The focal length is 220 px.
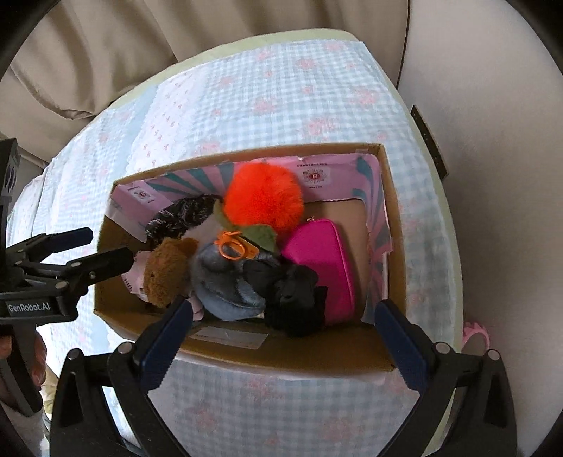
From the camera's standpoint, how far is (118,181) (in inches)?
7.62

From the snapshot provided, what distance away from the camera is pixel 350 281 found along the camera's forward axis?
175 millimetres

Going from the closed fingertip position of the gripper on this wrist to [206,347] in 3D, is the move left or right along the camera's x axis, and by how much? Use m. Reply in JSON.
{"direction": "left", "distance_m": 0.057}

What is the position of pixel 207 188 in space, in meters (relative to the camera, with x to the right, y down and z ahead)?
(-0.077, -0.052, 0.208)

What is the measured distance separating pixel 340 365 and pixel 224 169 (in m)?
0.174

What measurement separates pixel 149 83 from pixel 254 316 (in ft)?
2.243

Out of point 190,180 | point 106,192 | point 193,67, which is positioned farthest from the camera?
point 193,67

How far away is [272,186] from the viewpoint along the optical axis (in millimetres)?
165

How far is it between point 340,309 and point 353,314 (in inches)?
0.60

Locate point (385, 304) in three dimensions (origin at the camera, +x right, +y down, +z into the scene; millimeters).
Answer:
(52, 33, 97)

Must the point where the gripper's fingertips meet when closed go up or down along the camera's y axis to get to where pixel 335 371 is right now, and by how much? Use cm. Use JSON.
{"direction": "down", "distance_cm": 3.9}

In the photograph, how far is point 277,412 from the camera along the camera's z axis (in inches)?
7.19

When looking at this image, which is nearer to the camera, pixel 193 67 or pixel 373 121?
pixel 373 121

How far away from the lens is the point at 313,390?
183 millimetres

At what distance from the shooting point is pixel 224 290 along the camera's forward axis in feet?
0.544

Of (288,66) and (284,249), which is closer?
(284,249)

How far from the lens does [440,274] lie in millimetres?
176

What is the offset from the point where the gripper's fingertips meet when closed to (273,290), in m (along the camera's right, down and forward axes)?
(-0.008, 0.000, 0.027)

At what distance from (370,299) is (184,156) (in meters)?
0.318

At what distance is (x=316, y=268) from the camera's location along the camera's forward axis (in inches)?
6.83

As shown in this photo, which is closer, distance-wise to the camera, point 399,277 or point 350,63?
point 399,277

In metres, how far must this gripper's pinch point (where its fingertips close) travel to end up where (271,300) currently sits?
0.031

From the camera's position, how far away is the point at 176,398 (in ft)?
0.720

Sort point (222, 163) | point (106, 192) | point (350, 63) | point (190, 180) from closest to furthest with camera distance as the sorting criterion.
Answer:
1. point (222, 163)
2. point (190, 180)
3. point (350, 63)
4. point (106, 192)

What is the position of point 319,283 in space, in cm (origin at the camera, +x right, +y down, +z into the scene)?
(3.0, 3.6, 17.1)

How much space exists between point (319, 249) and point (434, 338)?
0.152 metres

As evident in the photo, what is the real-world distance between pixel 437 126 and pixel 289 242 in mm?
481
